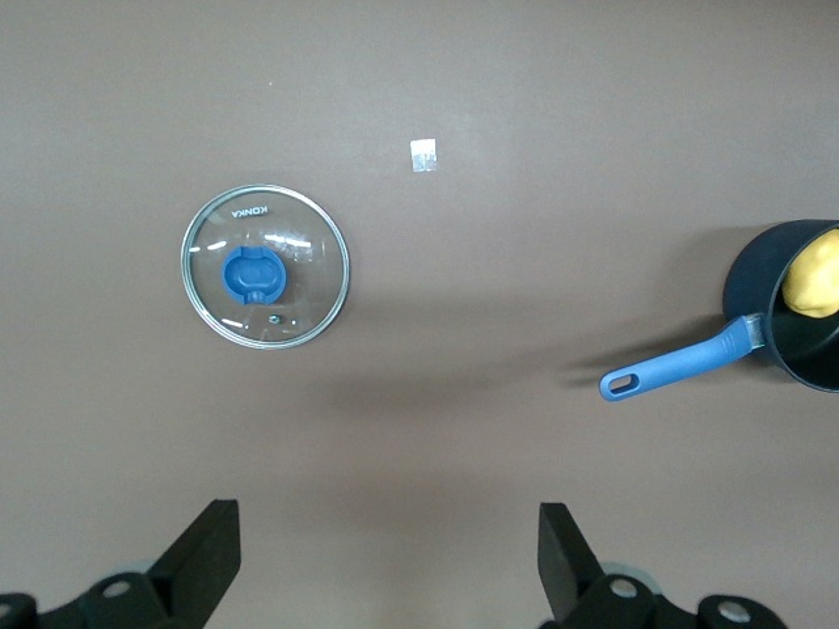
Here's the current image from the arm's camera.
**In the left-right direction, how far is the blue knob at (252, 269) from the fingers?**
left by 15.1 cm

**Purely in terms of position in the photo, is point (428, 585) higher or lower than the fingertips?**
lower

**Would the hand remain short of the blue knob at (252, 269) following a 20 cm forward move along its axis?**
yes

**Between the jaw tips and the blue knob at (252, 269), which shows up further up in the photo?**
the blue knob at (252, 269)

